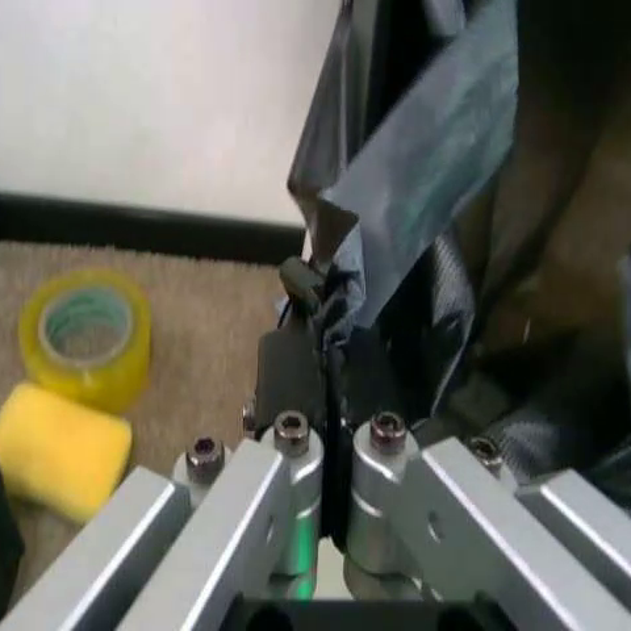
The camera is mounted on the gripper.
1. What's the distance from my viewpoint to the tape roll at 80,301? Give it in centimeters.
44.8 centimeters
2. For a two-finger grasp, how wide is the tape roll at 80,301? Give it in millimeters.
121 millimeters
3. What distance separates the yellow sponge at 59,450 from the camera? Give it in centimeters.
35.6 centimeters
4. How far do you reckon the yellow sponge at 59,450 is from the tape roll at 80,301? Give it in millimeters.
135 millimeters
